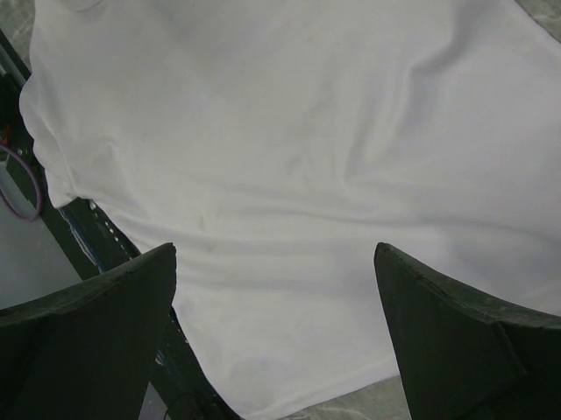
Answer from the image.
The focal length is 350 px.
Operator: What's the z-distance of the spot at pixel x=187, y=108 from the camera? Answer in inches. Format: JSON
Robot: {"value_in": 13.5}
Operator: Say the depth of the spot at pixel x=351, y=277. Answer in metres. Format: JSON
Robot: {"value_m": 0.299}
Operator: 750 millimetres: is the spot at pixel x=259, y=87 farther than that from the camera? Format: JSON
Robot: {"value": false}
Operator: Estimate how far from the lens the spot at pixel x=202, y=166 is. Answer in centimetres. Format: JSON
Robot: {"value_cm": 34.9}
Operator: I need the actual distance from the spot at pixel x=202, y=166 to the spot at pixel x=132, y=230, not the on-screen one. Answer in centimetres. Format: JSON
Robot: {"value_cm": 13.8}
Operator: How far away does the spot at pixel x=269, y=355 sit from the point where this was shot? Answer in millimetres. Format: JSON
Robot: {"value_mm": 360}
